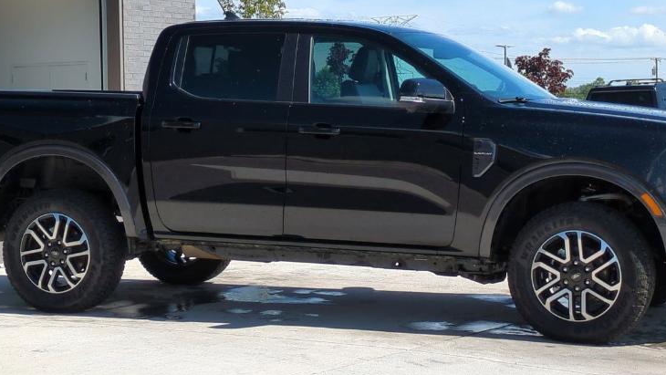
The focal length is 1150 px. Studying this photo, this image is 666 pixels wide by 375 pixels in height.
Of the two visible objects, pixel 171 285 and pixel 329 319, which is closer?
pixel 329 319

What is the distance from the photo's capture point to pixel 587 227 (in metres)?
6.98

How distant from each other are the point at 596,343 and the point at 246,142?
2.62 m

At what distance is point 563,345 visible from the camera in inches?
279

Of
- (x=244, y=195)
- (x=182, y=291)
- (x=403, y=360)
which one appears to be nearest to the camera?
(x=403, y=360)

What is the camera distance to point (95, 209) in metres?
8.19

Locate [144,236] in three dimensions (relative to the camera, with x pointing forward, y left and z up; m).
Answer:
(8.09, 1.33, -0.35)

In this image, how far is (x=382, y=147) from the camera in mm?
7367

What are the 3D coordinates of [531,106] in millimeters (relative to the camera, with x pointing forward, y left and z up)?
(7252, -1256, 514)

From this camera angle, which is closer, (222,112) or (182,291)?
(222,112)

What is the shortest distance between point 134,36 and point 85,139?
19056 millimetres

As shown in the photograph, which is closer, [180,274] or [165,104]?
[165,104]

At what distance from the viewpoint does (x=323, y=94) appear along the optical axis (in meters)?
7.67

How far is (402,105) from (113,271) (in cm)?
242

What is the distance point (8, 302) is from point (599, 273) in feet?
14.8

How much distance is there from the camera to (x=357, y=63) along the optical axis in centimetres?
768

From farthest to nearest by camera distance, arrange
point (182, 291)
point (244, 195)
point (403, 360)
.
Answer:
point (182, 291)
point (244, 195)
point (403, 360)

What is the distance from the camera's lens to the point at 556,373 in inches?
245

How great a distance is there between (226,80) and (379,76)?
1.10m

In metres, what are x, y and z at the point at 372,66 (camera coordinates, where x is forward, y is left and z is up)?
(7.64, -0.26, 0.81)

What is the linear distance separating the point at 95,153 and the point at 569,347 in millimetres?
3502

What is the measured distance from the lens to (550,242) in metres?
7.07

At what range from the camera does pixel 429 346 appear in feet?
23.0
